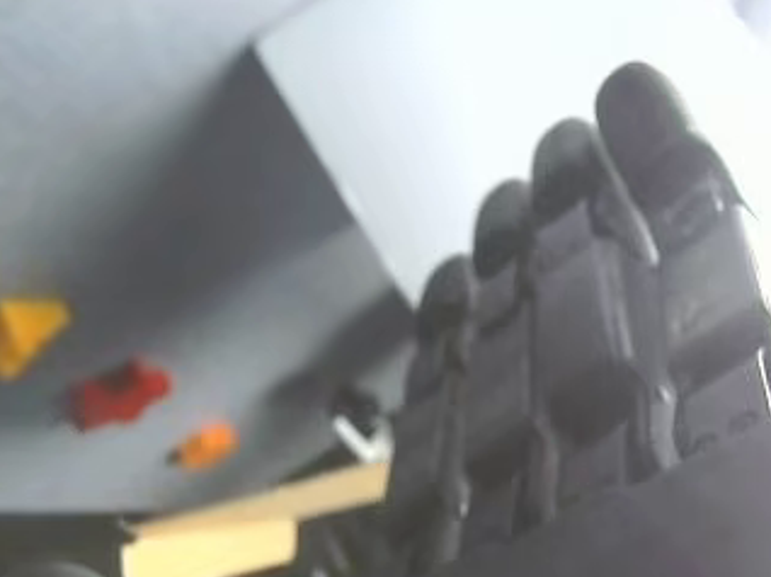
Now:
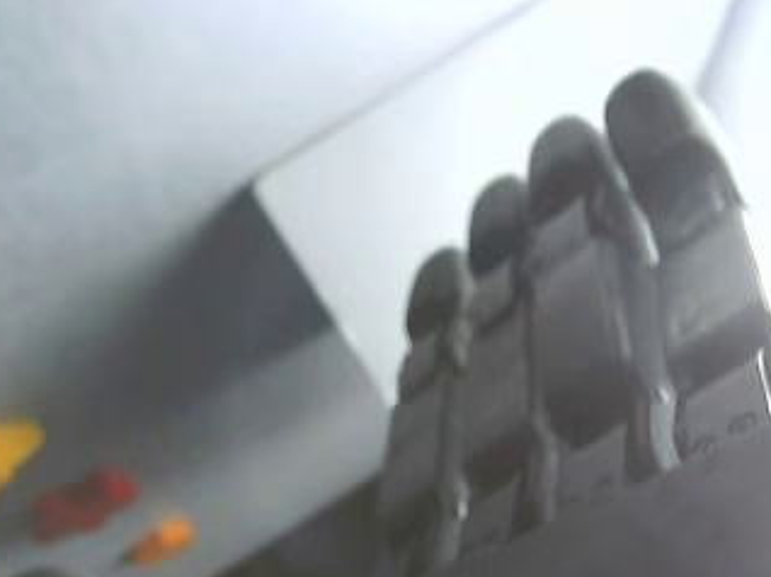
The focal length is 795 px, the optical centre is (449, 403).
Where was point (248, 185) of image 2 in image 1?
[250, 44]
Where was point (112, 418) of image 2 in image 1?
[137, 301]
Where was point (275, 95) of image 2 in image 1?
out of view
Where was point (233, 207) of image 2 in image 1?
[237, 68]
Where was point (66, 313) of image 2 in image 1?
[75, 180]
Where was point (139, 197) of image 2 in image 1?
[136, 51]
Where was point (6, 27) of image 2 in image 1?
out of view
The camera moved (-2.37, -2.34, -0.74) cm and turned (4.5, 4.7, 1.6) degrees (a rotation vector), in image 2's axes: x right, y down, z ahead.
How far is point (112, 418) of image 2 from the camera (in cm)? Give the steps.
In image 1: (137, 301)
Lens distortion: small
Without the rotation = (137, 301) rotated by (-4.5, -4.7, -1.6) degrees = (59, 371)
Parallax in x = 59 - 112 = -53 px
Pixels from centre = 59 - 449 = -390 px
Depth = (focal length · move right - pixels from centre · move ahead) / parallax = (795 · (-2.37) - (-390) · (-0.74)) / (-53) = (-1884.15 - 288.6) / (-53) = -2172.75 / (-53) = 41.0 cm
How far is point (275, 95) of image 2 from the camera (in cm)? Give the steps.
In image 1: out of view, so can't triangulate
Estimated depth ≈ 27.1 cm
